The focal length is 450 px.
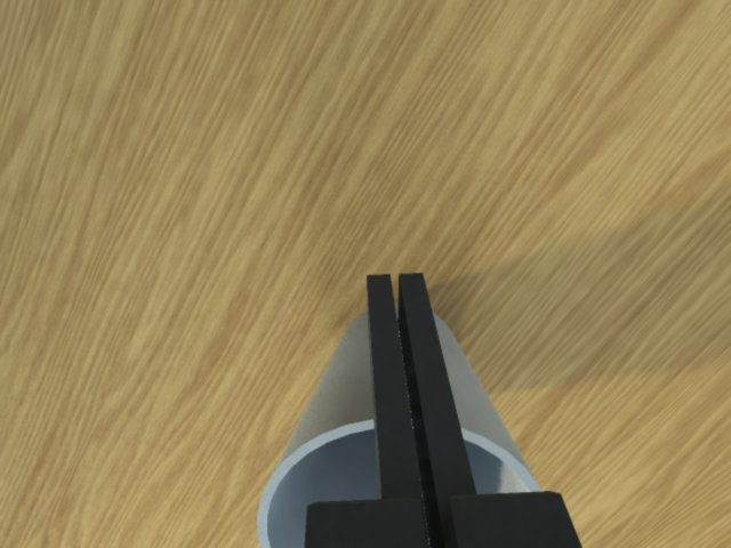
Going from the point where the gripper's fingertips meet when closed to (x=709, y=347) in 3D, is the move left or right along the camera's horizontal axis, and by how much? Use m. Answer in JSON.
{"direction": "right", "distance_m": 0.161}

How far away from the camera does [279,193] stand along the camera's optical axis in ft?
0.685

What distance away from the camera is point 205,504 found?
277 mm

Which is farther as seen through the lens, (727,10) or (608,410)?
(608,410)

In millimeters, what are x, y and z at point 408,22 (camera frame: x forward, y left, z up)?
(182, -17, 101)

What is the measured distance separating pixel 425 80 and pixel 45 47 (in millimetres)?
162

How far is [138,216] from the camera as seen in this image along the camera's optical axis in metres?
0.216

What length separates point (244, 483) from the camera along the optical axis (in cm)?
27.0

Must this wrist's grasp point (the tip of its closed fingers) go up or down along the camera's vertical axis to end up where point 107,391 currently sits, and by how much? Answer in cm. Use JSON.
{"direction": "down", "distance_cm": 5.8}

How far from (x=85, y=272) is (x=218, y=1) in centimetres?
14.3

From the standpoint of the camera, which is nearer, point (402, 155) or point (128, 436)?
point (402, 155)

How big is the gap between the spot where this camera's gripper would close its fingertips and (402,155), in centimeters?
9.4

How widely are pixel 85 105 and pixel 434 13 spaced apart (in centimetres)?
15.5

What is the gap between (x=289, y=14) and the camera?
18.3 centimetres

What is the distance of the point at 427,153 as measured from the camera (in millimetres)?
199

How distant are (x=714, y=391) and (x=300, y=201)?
0.749ft

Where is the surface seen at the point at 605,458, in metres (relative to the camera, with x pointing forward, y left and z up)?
(0.249, -0.132, -0.101)

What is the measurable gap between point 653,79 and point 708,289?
10.1 cm

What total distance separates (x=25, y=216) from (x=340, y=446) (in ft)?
0.611

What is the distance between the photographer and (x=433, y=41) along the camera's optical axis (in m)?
0.184

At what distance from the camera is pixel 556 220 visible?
0.206 meters

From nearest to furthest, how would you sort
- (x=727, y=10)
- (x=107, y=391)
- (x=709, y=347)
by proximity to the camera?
1. (x=727, y=10)
2. (x=709, y=347)
3. (x=107, y=391)

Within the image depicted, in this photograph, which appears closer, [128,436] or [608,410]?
[608,410]

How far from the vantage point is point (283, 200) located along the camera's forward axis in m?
0.210

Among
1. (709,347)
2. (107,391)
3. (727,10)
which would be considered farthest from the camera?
(107,391)

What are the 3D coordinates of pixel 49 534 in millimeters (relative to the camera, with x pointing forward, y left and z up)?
(294, 204, -169)

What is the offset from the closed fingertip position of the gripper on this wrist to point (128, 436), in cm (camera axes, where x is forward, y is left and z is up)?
(13.6, 14.5, -8.7)
